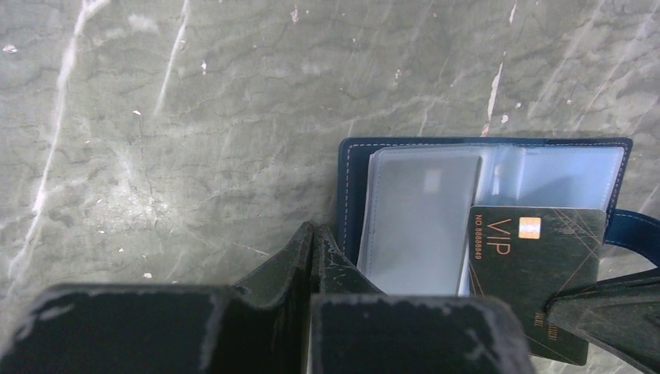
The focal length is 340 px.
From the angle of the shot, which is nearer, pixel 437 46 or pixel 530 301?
pixel 437 46

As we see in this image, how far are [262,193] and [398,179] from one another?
0.059m

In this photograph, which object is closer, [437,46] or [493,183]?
[437,46]

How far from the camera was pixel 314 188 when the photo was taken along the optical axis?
0.147 metres

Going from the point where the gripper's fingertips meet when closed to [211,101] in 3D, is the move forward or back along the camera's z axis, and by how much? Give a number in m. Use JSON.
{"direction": "back", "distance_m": 0.022}

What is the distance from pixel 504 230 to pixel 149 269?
16.1 centimetres

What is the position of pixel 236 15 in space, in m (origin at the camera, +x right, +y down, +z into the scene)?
(-0.033, -0.062, 0.120)

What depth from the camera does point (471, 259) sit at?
6.60 inches

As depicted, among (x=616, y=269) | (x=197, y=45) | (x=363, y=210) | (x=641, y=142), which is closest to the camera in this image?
(x=197, y=45)

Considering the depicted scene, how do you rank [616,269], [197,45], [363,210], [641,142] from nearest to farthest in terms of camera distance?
[197,45]
[363,210]
[641,142]
[616,269]

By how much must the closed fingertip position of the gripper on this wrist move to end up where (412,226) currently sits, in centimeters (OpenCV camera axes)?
(4.5, 0.0, 0.7)

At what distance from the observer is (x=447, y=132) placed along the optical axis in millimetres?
153

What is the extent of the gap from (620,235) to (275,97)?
0.663 feet

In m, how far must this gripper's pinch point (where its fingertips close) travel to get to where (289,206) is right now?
0.015

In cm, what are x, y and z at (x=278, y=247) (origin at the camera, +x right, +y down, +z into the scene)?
(-2.3, 2.6, 15.2)

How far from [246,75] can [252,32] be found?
0.62 inches

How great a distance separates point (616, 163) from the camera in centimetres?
16.9

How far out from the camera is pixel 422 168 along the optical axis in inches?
5.88

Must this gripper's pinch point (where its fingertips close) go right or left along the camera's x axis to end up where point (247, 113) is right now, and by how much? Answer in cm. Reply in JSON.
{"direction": "left", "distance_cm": 2.6}

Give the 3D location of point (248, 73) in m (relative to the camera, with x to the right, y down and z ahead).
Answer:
(-0.030, -0.044, 0.127)

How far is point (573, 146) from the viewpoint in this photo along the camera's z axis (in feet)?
0.542

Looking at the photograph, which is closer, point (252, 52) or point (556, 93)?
point (252, 52)

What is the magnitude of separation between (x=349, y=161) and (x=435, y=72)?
5.3 centimetres

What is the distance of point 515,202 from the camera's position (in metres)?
0.164

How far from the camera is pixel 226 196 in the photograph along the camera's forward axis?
14.0cm

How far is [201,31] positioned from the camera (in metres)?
0.119

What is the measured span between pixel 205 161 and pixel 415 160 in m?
0.088
